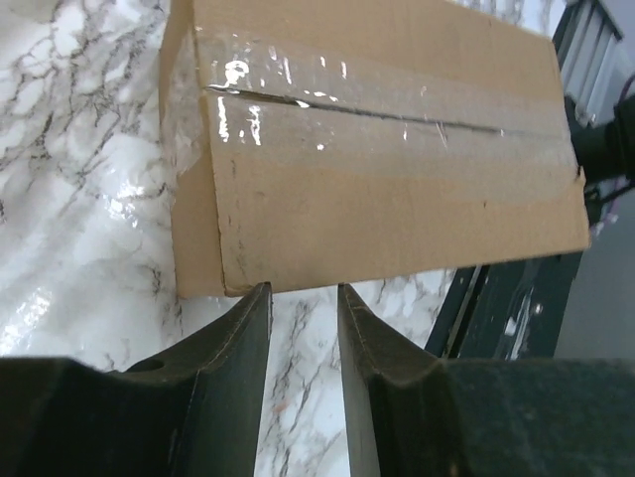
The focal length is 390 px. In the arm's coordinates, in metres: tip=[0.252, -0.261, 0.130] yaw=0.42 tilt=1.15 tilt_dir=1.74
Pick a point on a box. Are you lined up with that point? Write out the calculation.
Box: pixel (353, 139)
Spot straight below the gripper: (293, 294)
Error right in the picture ≈ 0.028 m
Error up in the picture ≈ 0.073 m
Picture right, in the arm's axes = (cos(yaw), sin(yaw)) = (cos(0.42), sin(0.42)) = (0.913, 0.408)
Picture up, in the arm's axes = (-sin(yaw), cos(yaw)) = (-0.408, 0.913)
Move = error right × picture right + error up × picture up = 0.028 × (0.913, 0.408) + 0.073 × (-0.408, 0.913) = (-0.004, 0.078) m
Goal = tip + move = (0.252, -0.261) + (-0.004, 0.078) = (0.248, -0.183) m
Length of the move = √((-0.004)² + 0.078²) = 0.078 m
Lined up (within 0.02 m)? 0.078 ≥ 0.02, so no
